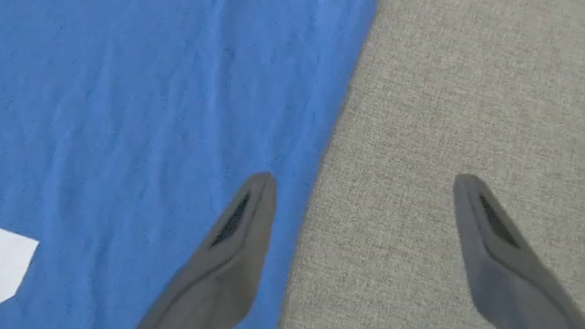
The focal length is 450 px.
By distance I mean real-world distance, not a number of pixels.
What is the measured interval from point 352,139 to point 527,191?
0.09 m

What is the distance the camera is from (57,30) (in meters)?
0.23

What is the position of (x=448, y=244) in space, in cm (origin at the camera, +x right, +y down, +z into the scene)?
(7.0, 3.6, 19.7)

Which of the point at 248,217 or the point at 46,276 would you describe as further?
the point at 46,276

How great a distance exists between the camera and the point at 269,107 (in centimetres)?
21.6

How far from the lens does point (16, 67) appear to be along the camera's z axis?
0.23m

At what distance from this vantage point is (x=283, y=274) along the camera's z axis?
201mm

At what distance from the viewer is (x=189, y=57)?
22.5 cm

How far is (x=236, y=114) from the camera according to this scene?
216 millimetres

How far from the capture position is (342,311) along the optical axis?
0.20 metres

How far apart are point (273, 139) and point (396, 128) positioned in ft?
0.19

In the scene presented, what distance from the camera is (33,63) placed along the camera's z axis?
0.762 feet

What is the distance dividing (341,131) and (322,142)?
0.035ft

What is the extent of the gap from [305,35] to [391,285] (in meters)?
0.13

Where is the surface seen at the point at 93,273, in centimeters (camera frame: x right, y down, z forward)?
(-8.3, 4.6, 20.9)

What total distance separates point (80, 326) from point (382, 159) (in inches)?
5.71

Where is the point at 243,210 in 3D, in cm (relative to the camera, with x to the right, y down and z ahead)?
(-0.9, 0.9, 9.4)

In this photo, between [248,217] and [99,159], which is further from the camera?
[99,159]

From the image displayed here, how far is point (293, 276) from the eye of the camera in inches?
7.92

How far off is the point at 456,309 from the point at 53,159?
0.19 m

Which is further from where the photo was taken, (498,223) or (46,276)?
(46,276)
